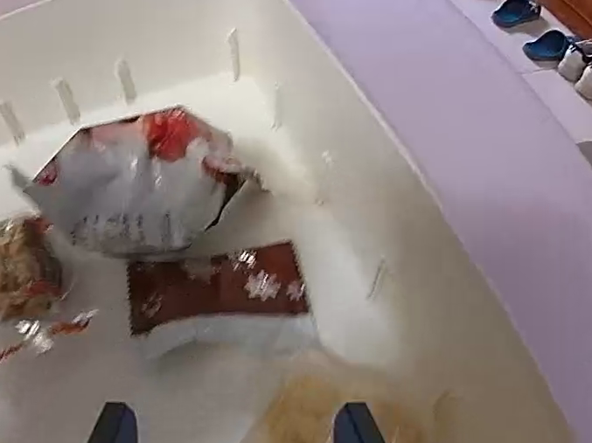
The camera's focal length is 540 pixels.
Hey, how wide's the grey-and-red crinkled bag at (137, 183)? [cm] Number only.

8.2

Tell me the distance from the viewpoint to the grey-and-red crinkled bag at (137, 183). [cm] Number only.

20.9

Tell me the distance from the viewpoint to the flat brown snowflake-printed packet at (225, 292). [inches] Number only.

9.1

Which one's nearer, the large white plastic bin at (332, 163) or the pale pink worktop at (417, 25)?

large white plastic bin

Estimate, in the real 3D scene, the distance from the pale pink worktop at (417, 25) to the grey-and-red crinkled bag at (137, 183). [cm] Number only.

26.1

